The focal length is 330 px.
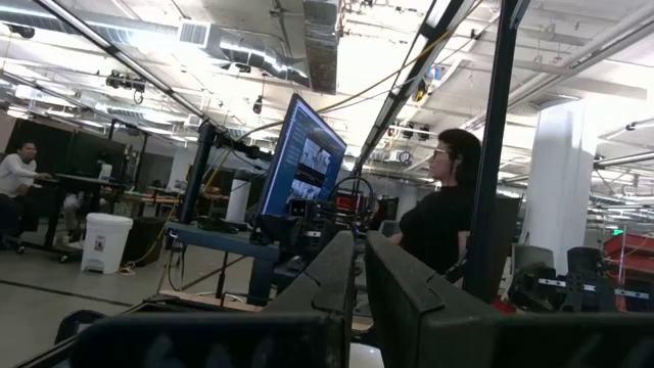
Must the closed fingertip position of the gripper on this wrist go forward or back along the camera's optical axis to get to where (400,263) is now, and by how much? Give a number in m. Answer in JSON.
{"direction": "back", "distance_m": 0.030}

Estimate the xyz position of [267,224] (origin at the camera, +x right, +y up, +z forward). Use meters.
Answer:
(-0.118, -0.070, 0.623)

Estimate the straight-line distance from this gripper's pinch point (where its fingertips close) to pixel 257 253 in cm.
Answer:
116.8

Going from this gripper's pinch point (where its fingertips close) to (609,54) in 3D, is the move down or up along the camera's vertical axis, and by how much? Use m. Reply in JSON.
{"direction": "up", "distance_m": 1.080}

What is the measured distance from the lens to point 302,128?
123.6 centimetres

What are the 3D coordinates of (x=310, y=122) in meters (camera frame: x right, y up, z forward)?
(-0.077, 0.251, 1.284)

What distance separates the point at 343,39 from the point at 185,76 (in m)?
2.674

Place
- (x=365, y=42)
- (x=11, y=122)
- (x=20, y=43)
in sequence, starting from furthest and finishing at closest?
(x=20, y=43)
(x=11, y=122)
(x=365, y=42)

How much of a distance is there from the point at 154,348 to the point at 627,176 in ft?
21.720

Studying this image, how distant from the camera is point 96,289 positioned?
130.89 inches

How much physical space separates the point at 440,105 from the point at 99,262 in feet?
15.727

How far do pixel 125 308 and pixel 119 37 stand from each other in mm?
2911

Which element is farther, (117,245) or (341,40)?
(117,245)

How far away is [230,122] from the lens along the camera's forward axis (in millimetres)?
5334

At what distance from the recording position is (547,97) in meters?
3.548

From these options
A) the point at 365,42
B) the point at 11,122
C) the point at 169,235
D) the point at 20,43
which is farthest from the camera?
the point at 20,43

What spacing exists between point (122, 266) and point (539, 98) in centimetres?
543.8

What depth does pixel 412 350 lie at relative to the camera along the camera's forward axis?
0.063 meters

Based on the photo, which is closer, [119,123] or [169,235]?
[169,235]

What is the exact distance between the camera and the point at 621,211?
4.976 m

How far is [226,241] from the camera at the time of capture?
123.7 cm

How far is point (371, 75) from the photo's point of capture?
4.055 m

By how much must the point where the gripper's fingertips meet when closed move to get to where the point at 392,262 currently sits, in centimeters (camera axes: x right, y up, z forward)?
(0.5, 0.1, -2.9)

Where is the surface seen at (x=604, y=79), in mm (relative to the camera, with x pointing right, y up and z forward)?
(2739, 1076, 3267)

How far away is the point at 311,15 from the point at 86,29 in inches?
108.61

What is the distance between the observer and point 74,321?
0.588 meters

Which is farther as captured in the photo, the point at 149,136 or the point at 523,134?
the point at 149,136
